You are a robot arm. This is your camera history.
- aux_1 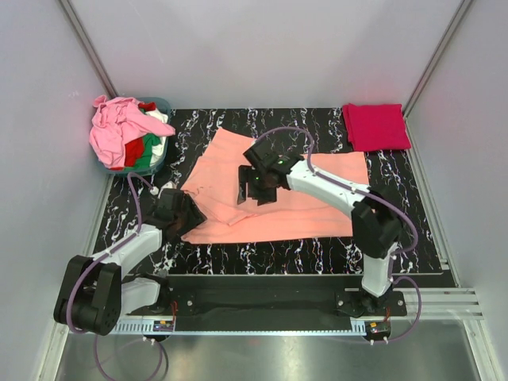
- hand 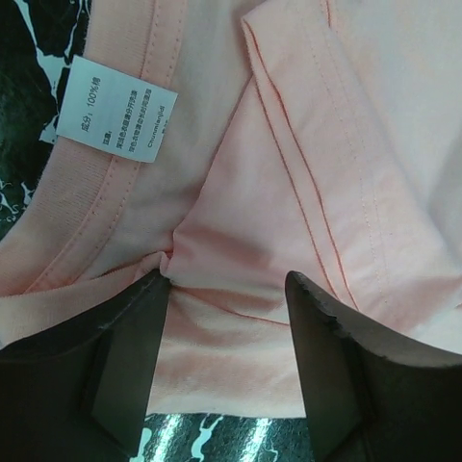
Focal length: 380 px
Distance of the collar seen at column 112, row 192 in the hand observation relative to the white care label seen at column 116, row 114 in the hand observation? roughly 0.026 m
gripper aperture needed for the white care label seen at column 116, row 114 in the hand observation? roughly 0.033 m
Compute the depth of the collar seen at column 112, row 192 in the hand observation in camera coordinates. roughly 0.129 m
